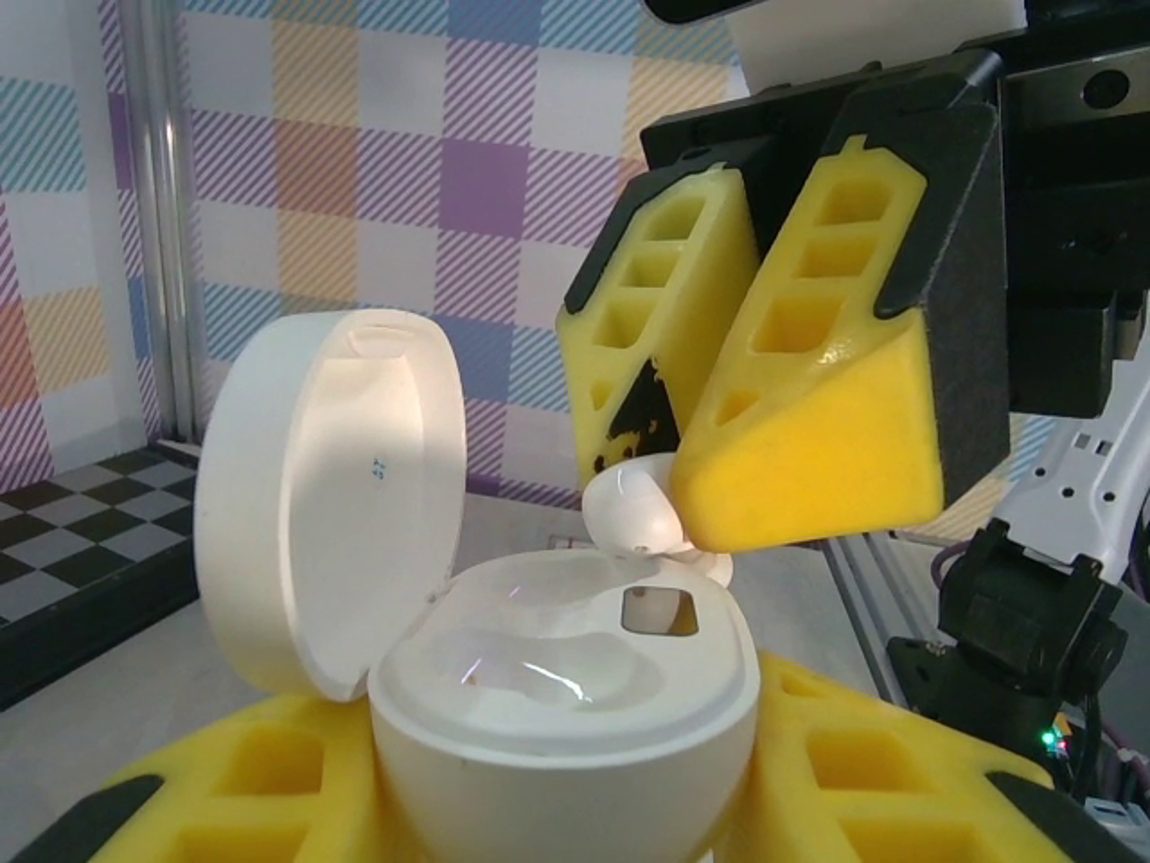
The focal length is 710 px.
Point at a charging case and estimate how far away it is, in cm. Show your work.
Position in the image: (548, 732)
Edge pixels: (212, 415), (720, 819)
Size in pixels = √((720 - 212)² + (819 - 415)²) = 649 px
Actual size ≈ 5.5 cm
Distance from the camera = focal length · actual size / size in pixels = 710 · 5.5 / 649 = 6.0 cm
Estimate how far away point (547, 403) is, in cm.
77.0
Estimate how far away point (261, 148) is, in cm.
71.9
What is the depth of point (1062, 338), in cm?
12.6
